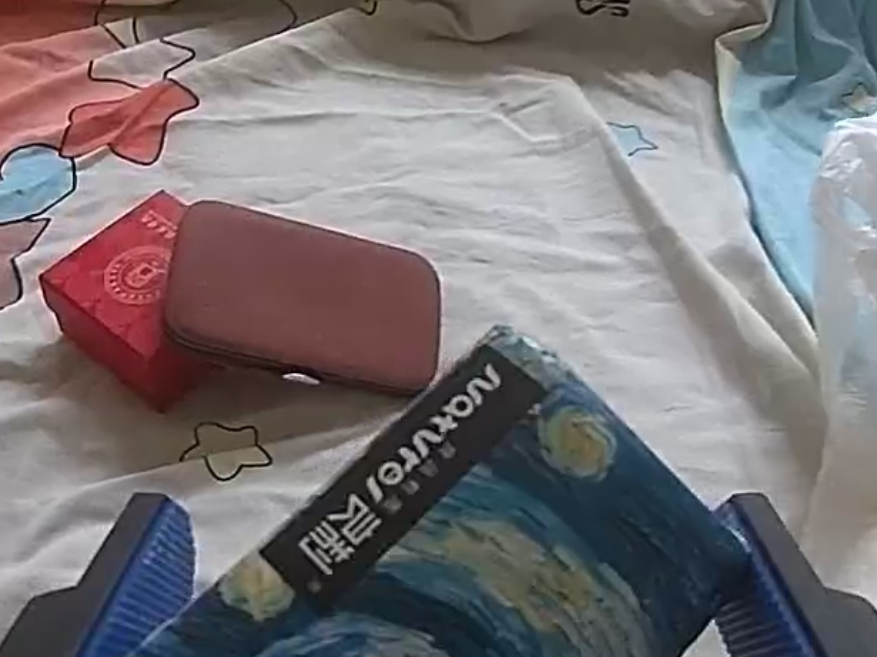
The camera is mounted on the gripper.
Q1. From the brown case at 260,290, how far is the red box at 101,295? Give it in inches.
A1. approx 2.5 in

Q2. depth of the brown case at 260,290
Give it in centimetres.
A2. Approximately 30.9 cm.

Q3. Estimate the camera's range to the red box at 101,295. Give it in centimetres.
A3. Close to 31.4 cm.

